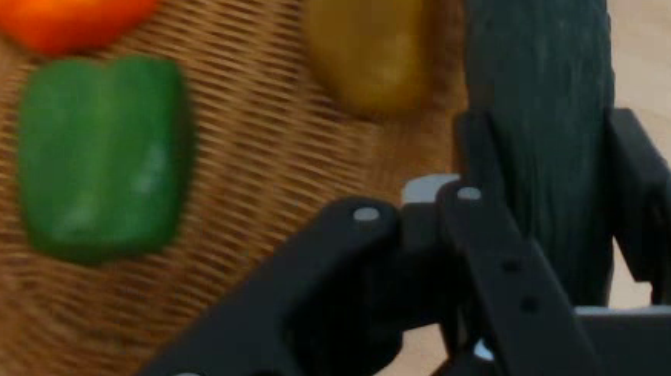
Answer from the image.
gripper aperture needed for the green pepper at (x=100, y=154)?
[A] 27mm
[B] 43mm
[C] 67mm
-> C
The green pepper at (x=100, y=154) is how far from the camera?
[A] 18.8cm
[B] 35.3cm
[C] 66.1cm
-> B
